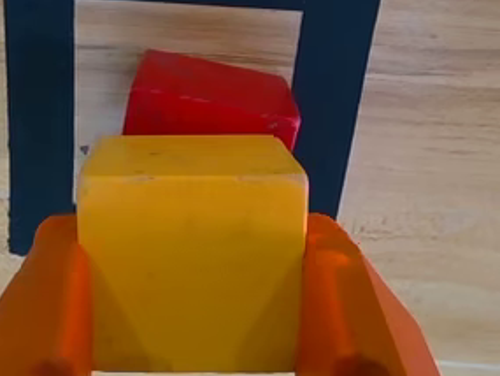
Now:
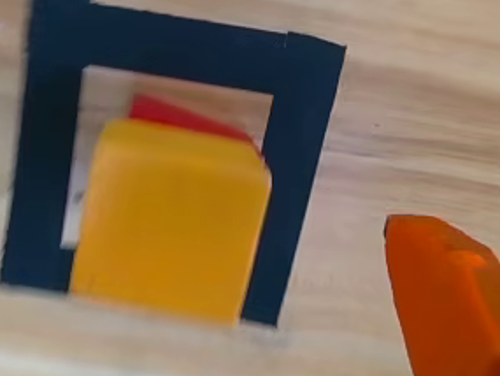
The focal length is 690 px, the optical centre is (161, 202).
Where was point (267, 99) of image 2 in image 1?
[295, 18]
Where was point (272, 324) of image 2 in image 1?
hidden
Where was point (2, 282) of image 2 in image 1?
[11, 251]
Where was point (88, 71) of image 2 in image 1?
[80, 3]
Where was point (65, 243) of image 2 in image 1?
[77, 202]
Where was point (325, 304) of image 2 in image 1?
[380, 250]
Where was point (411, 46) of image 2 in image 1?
out of view
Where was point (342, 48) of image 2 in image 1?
out of view
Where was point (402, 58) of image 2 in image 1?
out of view
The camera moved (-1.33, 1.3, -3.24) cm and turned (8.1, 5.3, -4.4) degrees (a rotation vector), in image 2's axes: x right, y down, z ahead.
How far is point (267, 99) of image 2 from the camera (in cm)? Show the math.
Same point in image 1: (295, 18)
Lens distortion: small
Corrected for the turn = (295, 18) rotated by (-8.1, -5.3, 4.4) degrees = (237, 129)
Parallax in x = 237 − 267 = -30 px
Pixels from centre = 237 − 161 = 76 px
Depth = (focal length × move right − pixels from centre × move ahead) ÷ parallax = (690 × (-1.33) − 76 × (-3.24)) ÷ (-30) = (-917.7 − (-246.24)) ÷ (-30) = -671.46 ÷ (-30) = 22.4 cm
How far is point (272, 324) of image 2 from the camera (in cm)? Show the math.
Same point in image 1: hidden, so can't triangulate
Depth ≈ 25.0 cm
